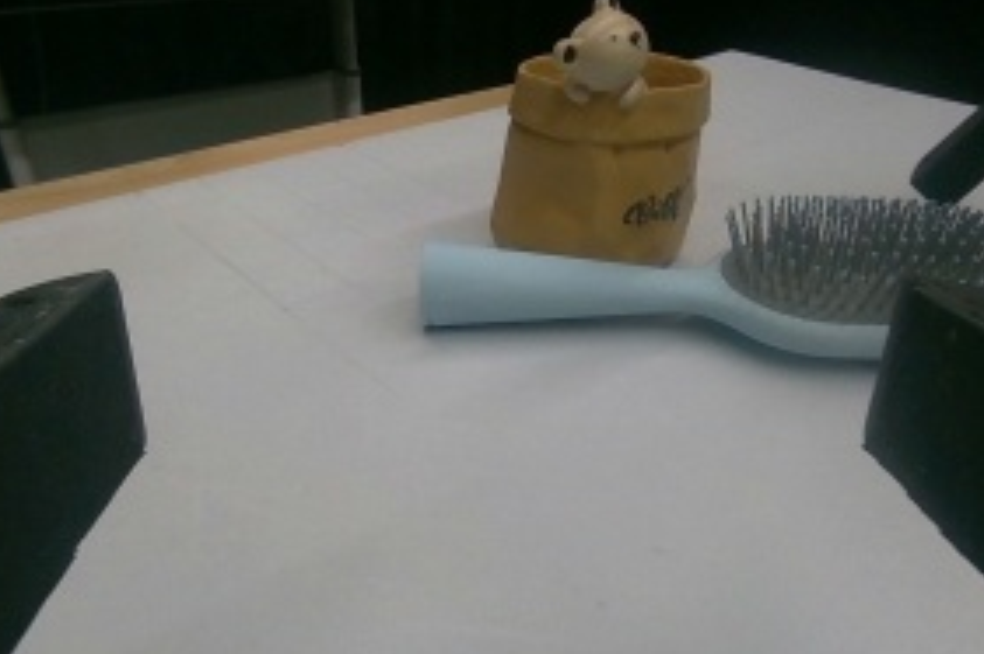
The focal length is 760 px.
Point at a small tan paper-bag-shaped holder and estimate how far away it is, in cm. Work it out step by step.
Location: (597, 187)
Edge pixels: (511, 139), (694, 168)
Span in the image = √((694 - 511)² + (168 - 139)²) = 185 px
Actual span ≈ 7.1 cm
Depth = focal length × actual span / span in the image = 760 × 7.1 / 185 = 29.2 cm
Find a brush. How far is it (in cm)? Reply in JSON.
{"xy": [824, 257], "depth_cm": 26.1}
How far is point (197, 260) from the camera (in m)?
0.322
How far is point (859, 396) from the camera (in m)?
0.247
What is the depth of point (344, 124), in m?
0.535
